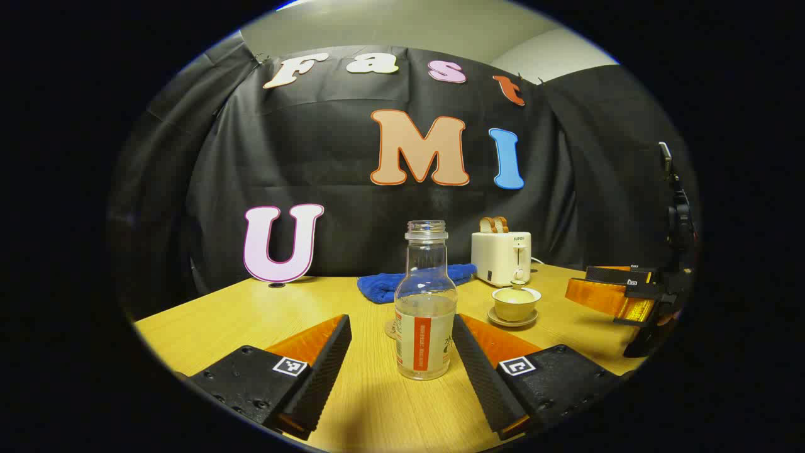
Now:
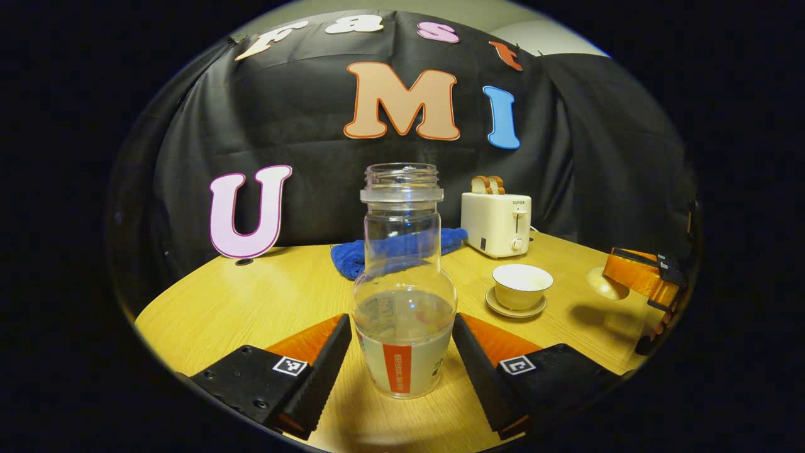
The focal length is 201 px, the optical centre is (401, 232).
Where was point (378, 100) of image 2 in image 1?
[399, 149]
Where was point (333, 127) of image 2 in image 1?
[361, 173]
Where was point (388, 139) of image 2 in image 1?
[408, 186]
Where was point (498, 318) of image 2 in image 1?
[497, 326]
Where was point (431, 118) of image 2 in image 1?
[444, 165]
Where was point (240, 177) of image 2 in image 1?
[275, 211]
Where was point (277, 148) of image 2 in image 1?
[310, 188]
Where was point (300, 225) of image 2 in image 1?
[330, 258]
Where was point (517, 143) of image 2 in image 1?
[521, 183]
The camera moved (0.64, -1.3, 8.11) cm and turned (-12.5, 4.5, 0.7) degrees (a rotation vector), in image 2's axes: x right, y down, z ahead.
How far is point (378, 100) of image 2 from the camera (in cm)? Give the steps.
Match in image 1: (399, 149)
Lens distortion: too large to triangulate
Depth ≈ 44.6 cm
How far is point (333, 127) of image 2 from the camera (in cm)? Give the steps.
Match in image 1: (361, 173)
Lens distortion: too large to triangulate
Depth ≈ 45.0 cm
